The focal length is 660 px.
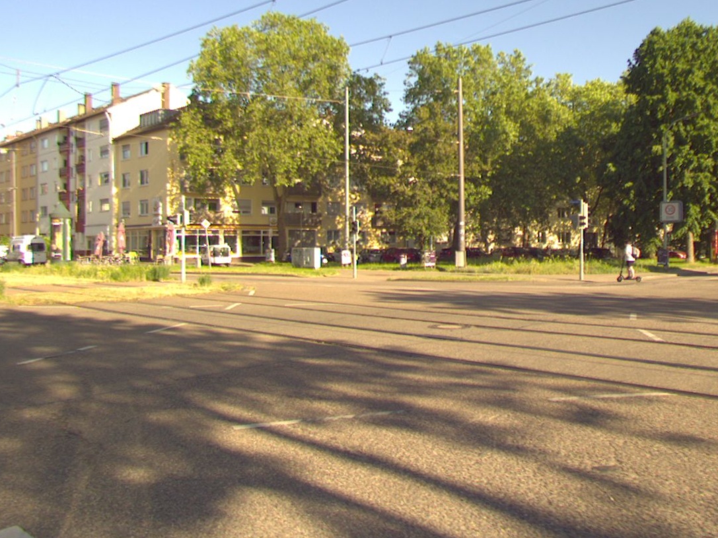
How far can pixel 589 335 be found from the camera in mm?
10093

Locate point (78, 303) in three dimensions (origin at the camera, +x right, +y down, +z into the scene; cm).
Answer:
(-733, 86, 1845)

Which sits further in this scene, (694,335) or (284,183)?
(284,183)

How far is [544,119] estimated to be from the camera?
49400 mm

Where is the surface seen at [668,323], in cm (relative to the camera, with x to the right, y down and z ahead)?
(562, 97, 1149)

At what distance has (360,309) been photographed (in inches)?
606

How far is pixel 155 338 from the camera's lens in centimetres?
1080

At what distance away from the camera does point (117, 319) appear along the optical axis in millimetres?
14045

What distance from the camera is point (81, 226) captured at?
77143 mm

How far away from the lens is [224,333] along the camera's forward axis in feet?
37.8

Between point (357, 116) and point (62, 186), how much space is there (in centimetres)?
4446

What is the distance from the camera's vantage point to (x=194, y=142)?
2264 inches

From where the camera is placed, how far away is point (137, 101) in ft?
238

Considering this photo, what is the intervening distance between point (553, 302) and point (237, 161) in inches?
1685

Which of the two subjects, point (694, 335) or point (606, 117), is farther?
point (606, 117)

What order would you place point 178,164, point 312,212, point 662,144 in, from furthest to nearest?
point 312,212, point 178,164, point 662,144

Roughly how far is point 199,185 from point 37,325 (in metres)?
48.0

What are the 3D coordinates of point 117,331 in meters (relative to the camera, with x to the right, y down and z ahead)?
(-4.15, 1.05, 12.12)

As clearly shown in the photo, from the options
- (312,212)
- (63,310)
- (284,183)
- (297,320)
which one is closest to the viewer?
(297,320)

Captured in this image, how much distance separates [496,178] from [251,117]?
76.5 feet

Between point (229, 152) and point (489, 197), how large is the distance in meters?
22.4

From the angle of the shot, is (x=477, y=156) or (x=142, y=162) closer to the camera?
(x=477, y=156)

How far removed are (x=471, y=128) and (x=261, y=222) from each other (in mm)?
24857
